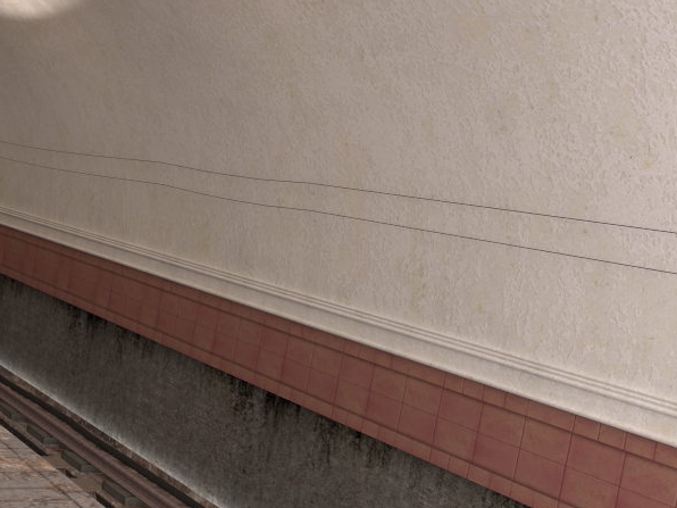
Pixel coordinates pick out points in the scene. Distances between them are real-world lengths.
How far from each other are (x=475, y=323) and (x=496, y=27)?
2086 millimetres

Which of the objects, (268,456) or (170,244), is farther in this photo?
(170,244)

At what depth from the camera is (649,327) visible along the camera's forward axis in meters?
5.93

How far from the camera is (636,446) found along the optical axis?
595cm

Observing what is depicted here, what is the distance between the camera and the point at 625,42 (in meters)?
5.46

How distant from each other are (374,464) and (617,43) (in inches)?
153

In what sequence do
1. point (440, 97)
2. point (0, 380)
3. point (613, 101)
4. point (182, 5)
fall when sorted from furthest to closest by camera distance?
1. point (0, 380)
2. point (182, 5)
3. point (440, 97)
4. point (613, 101)

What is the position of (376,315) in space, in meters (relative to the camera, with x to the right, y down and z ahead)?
(0.30, 0.48, 7.91)

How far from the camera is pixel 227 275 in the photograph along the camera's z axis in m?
9.69

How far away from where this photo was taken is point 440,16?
6424 millimetres

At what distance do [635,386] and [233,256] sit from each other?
4672 millimetres

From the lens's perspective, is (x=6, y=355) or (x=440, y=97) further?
(x=6, y=355)

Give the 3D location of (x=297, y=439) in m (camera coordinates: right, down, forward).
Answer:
(-0.36, 1.61, 8.72)

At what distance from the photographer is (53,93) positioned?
40.8 ft

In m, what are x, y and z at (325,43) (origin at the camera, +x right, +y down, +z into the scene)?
(-0.10, -1.57, 7.56)

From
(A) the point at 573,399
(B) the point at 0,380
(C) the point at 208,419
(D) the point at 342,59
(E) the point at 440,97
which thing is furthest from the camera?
(B) the point at 0,380

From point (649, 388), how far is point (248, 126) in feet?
15.0

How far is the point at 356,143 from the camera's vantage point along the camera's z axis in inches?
311

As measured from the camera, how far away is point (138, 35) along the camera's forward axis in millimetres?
9787

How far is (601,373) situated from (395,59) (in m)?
2.57

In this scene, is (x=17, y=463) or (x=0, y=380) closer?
(x=17, y=463)

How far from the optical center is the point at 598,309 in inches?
245

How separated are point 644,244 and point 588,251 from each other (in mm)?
424
